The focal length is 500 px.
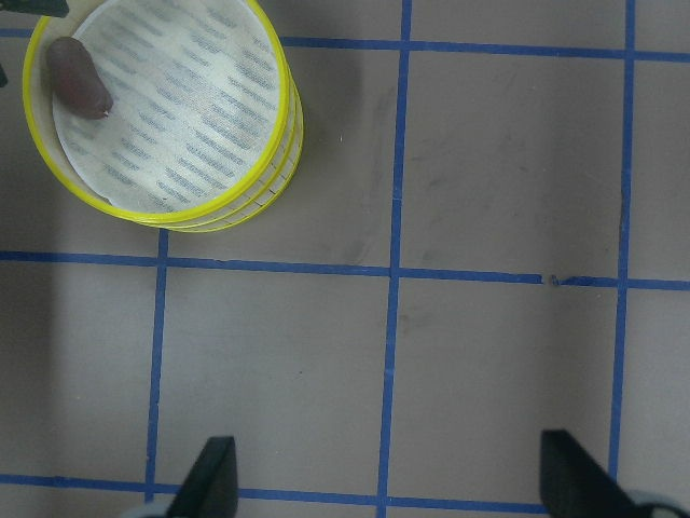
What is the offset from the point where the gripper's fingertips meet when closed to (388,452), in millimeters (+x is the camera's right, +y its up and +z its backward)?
(28, -145, -360)

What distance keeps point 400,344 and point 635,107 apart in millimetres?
349

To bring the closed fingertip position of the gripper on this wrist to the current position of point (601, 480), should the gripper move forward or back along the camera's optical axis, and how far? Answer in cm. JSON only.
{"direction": "back", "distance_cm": 4.5}

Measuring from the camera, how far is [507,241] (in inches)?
20.48

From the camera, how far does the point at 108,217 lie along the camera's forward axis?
0.526 m

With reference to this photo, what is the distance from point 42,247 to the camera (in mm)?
526

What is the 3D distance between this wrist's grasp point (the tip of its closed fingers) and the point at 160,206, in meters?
0.349

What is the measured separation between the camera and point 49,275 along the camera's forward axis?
20.69 inches

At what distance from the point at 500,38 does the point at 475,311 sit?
287 mm

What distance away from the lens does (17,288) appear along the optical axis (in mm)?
526

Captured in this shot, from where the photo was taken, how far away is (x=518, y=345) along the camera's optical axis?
51.9cm

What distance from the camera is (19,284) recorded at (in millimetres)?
526

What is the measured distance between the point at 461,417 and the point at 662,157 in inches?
13.49

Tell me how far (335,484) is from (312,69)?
0.435 meters

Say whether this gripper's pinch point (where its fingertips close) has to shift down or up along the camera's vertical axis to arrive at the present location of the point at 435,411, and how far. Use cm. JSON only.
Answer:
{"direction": "down", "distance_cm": 10.2}

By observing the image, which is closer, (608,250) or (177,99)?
(177,99)

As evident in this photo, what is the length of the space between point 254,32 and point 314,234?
199mm

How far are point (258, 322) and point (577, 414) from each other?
1.136 feet

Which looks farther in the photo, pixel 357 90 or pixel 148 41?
pixel 357 90

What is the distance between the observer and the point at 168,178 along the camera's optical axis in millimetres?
439

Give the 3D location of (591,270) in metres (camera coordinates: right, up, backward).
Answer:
(0.250, -0.015, -0.519)

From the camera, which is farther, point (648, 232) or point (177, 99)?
point (648, 232)

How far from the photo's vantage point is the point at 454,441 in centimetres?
51.9

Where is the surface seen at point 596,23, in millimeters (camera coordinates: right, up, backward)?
(257, 244, -520)

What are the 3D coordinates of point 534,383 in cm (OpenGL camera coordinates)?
(19.0, -13.3, -51.8)
